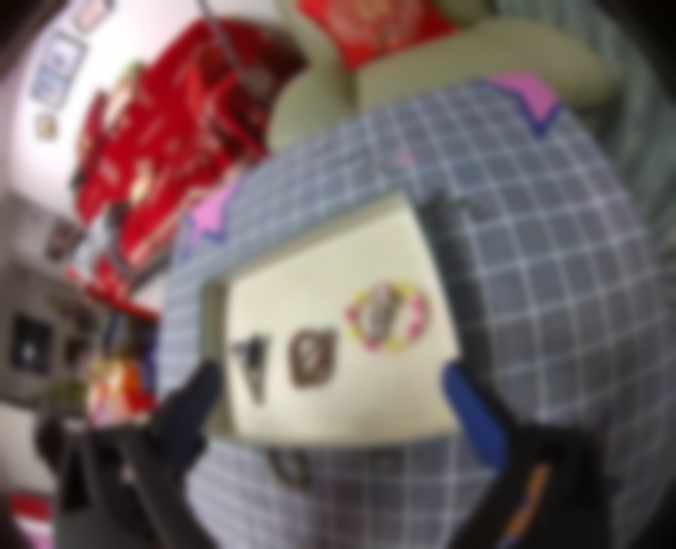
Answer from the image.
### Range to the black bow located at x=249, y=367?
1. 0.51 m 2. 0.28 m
2.

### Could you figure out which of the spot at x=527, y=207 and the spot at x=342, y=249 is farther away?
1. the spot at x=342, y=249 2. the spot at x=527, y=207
1.

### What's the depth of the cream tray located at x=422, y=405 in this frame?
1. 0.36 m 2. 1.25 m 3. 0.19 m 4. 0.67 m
3.

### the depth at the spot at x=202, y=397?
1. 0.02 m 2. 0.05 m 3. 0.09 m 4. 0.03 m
3.

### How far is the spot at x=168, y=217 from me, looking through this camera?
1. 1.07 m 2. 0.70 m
1.

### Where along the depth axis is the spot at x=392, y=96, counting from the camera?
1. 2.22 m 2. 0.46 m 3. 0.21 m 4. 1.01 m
2.

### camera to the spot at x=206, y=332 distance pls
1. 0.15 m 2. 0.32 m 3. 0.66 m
2.

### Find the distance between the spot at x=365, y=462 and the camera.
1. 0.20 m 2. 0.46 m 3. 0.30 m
1.

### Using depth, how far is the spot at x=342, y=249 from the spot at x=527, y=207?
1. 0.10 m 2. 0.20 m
2.

